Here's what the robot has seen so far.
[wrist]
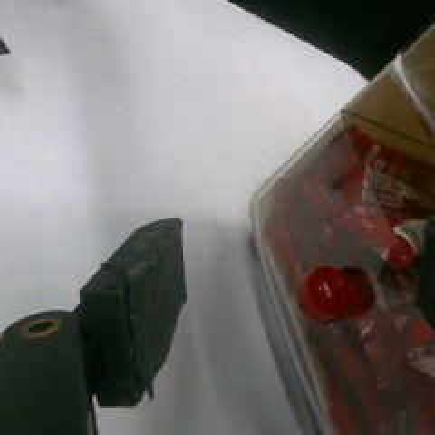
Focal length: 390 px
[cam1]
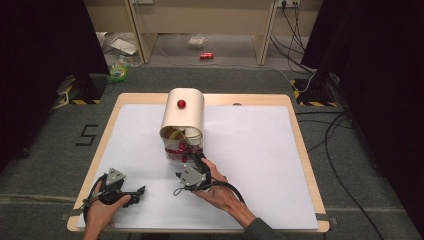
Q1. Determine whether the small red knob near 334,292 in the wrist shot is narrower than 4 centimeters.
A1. yes

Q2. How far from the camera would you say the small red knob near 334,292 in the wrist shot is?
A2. Roughly 11.8 centimeters.

